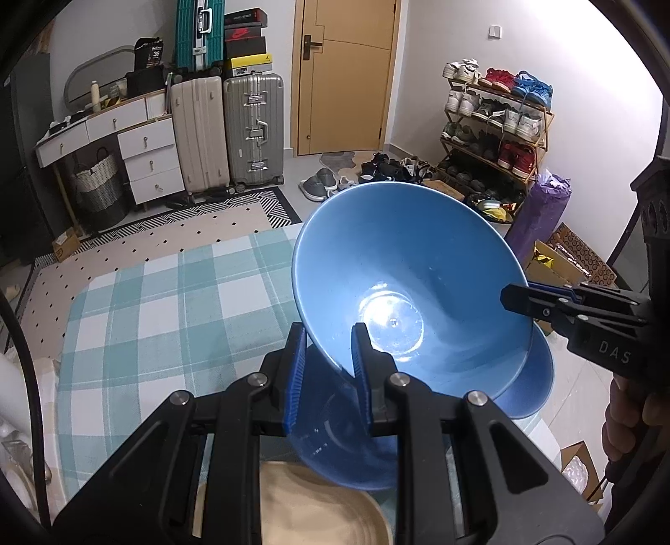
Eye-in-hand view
Let me know the depth of the surface at 387,417. (in cm) No need to be exact. Answer in JSON.
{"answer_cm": 6}
What's the camera's distance to the surface at 499,371? (in cm) No need to be exact. Answer in JSON.
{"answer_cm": 13}
Find the distance between the tilted blue bowl @ 402,268 and the camera. (in cm) No need to be exact. Answer in JSON.
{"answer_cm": 23}
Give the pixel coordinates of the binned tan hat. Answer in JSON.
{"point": null}
